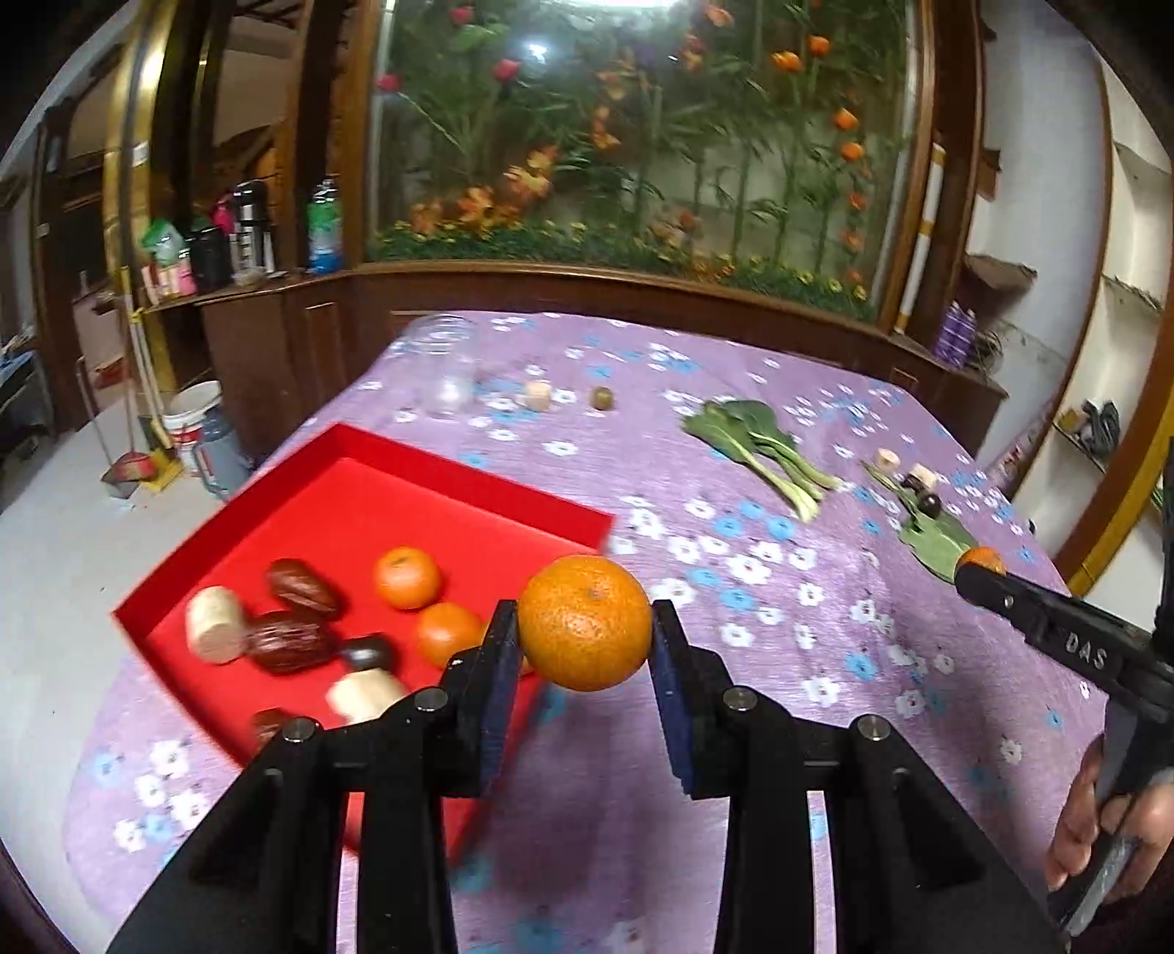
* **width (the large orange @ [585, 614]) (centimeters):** 3.3
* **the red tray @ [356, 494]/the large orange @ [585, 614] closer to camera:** large orange
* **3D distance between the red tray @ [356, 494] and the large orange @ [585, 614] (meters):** 0.266
